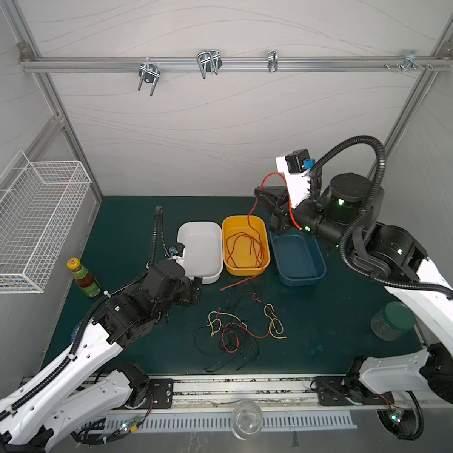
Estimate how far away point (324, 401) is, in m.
0.741
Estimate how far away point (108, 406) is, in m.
0.594
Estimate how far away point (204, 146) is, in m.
1.102
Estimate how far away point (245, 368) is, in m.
0.785
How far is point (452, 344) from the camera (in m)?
0.403
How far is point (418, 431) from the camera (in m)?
0.696
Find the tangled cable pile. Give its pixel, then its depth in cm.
(233, 331), 85.0 cm
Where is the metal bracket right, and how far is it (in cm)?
(410, 59), 78.3 cm
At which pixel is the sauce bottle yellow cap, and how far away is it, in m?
(85, 281), 0.850 m
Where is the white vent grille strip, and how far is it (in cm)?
(143, 421), 70.4 cm
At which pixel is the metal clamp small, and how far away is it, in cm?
(273, 64), 79.5 cm
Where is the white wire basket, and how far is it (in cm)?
(13, 241), 69.0 cm
